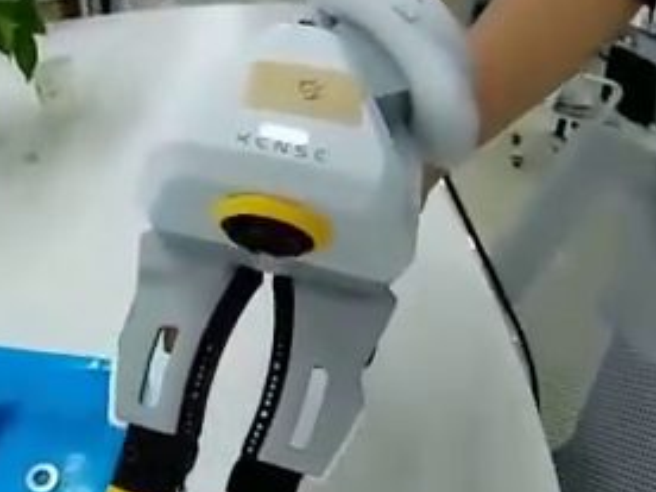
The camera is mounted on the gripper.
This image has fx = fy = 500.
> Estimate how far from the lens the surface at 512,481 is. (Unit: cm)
around 26.9 centimeters
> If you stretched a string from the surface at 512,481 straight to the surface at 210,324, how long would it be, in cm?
around 22.3 centimeters
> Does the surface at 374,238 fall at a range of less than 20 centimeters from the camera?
yes
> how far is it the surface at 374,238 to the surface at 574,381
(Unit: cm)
around 36.0 centimeters
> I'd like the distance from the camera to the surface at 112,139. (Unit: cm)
around 60.0 centimeters
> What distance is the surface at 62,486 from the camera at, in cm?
around 22.4 centimeters
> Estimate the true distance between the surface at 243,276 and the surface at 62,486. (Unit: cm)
around 17.6 centimeters
